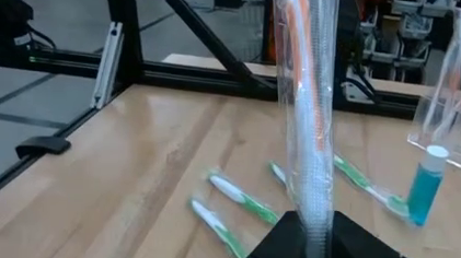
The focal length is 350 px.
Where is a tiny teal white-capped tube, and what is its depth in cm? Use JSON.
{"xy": [430, 168], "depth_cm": 36.2}
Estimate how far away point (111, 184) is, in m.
0.409
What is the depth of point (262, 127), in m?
0.553
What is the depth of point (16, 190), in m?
0.386
